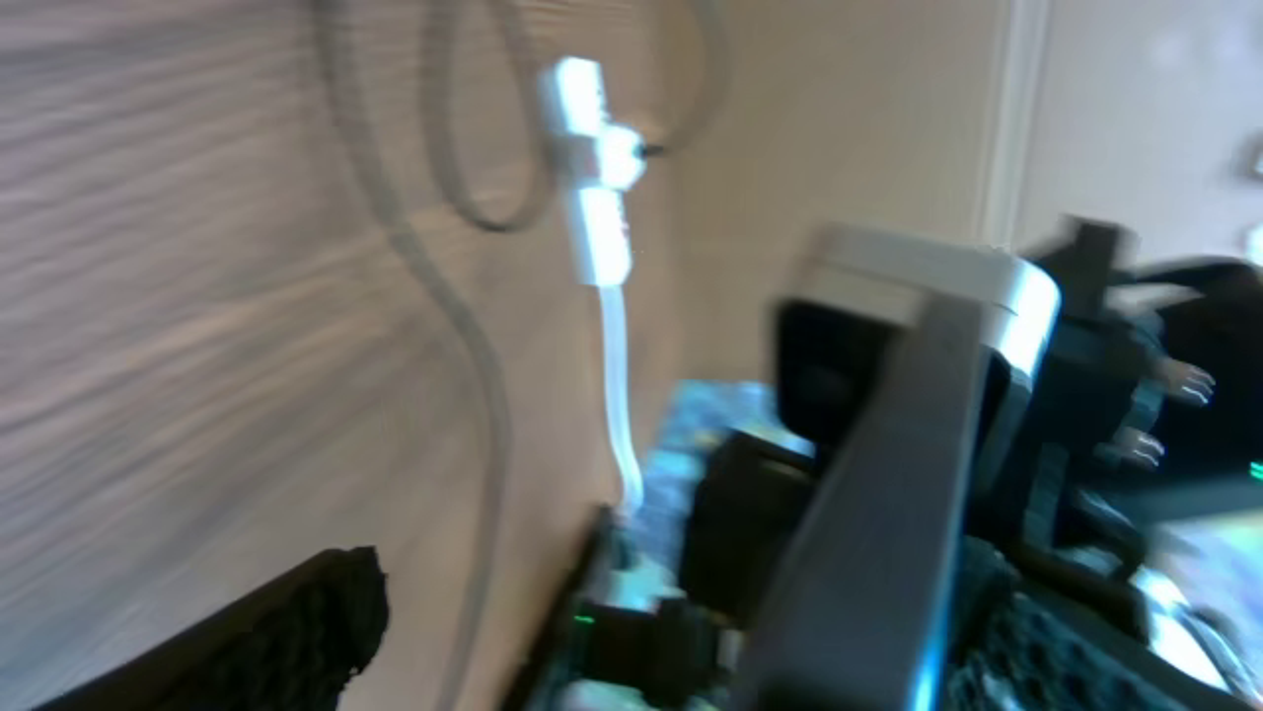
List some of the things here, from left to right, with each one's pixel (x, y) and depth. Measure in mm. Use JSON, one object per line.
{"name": "white power strip", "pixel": [598, 158], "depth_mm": 551}
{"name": "white power cable", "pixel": [614, 330], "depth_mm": 704}

